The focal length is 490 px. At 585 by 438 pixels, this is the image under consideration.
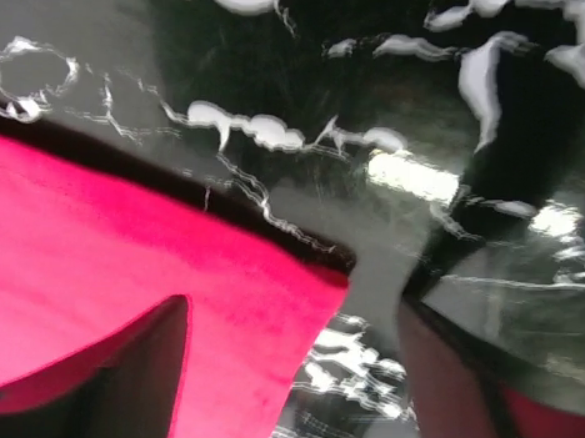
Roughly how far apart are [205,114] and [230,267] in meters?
0.057

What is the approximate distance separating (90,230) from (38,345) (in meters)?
0.165

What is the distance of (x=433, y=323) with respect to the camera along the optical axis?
0.114 m

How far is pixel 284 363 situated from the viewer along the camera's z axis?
0.202m

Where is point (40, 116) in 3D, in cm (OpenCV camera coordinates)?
(-7.0, -2.8, 13.7)

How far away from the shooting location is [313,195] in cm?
12.6

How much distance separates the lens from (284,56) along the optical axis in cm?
9.9

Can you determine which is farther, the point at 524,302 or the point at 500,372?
the point at 524,302

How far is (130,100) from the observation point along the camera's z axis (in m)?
0.121

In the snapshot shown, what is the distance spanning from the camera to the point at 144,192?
14.5 centimetres

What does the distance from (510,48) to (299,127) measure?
46 mm

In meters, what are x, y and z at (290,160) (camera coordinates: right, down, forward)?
(0.000, -0.014, 0.119)

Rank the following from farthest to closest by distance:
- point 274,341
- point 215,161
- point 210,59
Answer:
point 274,341
point 215,161
point 210,59

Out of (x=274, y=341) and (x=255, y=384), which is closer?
(x=274, y=341)

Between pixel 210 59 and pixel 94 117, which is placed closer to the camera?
pixel 210 59

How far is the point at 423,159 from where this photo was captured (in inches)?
4.20

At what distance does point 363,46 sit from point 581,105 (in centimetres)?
4.1

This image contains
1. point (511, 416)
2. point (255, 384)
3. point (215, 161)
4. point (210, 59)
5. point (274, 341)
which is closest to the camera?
point (511, 416)

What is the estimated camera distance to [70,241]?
0.178 m

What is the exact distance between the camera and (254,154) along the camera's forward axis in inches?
4.79

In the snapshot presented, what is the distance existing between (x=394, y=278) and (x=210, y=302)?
0.240ft

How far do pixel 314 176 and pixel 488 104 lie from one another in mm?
44

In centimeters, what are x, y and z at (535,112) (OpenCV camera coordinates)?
(4.5, -2.0, 9.1)
